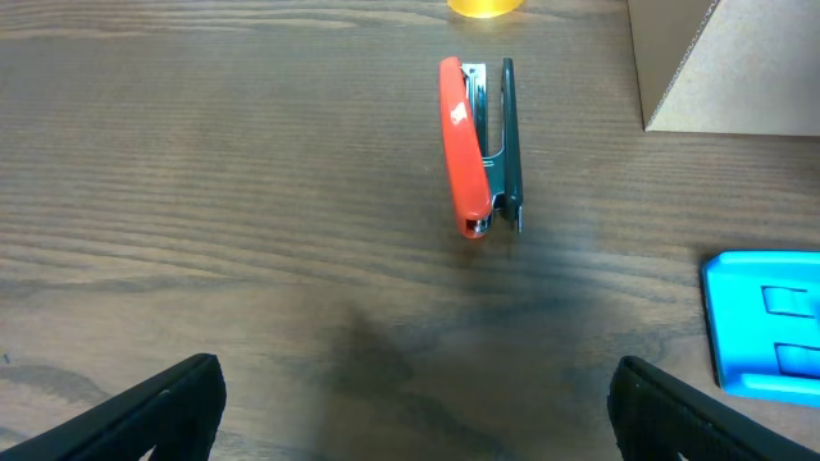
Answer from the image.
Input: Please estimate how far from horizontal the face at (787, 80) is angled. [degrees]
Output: 88°
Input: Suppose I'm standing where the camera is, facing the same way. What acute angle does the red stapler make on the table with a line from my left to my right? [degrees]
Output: 89°
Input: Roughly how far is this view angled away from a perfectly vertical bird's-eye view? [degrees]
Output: 28°
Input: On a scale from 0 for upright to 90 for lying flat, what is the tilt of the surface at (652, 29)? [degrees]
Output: 4°
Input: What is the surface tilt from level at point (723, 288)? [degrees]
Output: 9°
